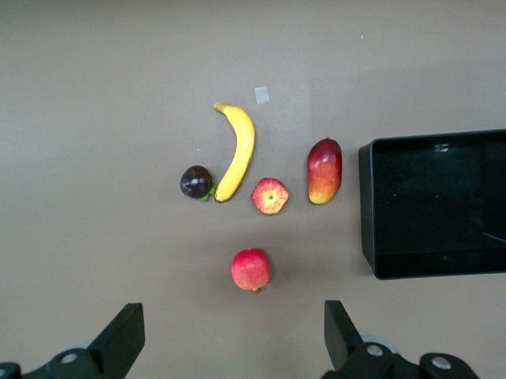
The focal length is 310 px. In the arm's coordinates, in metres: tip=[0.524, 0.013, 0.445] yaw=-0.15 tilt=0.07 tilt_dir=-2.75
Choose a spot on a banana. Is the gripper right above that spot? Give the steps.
Banana: pixel (241, 122)
Where the gripper would land: (262, 201)
Error right in the picture ≈ -0.038 m
Error up in the picture ≈ 0.142 m
Picture right, in the arm's axes = (cos(yaw), sin(yaw)) = (cos(-0.15), sin(-0.15)) = (0.989, -0.149)
Picture up, in the arm's axes = (-sin(yaw), cos(yaw)) = (0.149, 0.989)
Move = error right × picture right + error up × picture up = -0.038 × (0.989, -0.149) + 0.142 × (0.149, 0.989) = (-0.016, 0.146) m
Target = tip + move = (0.524, 0.013) + (-0.016, 0.146) = (0.508, 0.159) m
Distance to move = √((-0.016)² + 0.146²) = 0.147 m
Lined up (within 0.02 m)? 0.147 ≥ 0.02, so no
